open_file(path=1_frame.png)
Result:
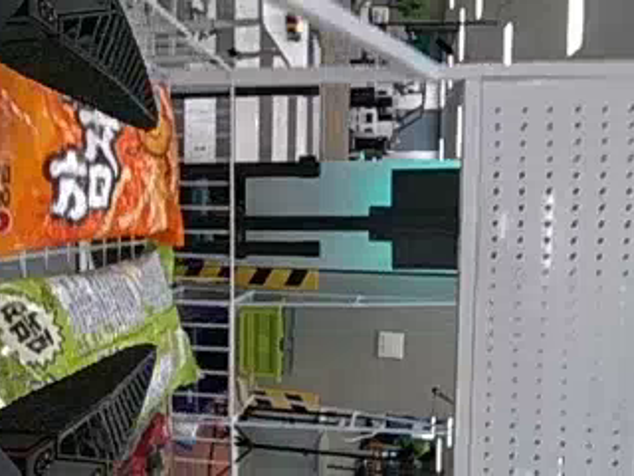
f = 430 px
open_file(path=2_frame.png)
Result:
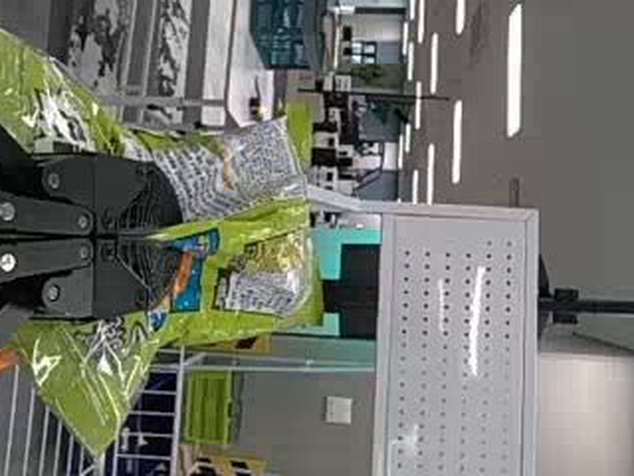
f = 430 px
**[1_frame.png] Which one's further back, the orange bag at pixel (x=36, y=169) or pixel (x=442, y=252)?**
Pixel (x=442, y=252)

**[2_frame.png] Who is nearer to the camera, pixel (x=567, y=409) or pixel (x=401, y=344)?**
Pixel (x=401, y=344)

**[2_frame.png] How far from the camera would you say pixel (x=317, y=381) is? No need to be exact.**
Approximately 217 centimeters

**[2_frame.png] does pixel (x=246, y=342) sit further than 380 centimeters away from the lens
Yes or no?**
No

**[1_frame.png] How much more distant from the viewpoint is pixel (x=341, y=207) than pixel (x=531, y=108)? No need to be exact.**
Approximately 175 centimeters

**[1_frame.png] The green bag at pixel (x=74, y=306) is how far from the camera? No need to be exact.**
Approximately 31 centimeters

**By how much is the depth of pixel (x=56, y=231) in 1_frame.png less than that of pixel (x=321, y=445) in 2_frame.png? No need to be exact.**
185 centimeters

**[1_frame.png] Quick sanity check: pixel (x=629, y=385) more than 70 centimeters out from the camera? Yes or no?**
No

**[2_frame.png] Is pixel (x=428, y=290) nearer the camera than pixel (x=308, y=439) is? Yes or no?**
Yes

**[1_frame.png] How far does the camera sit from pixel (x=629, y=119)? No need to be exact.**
Approximately 41 centimeters

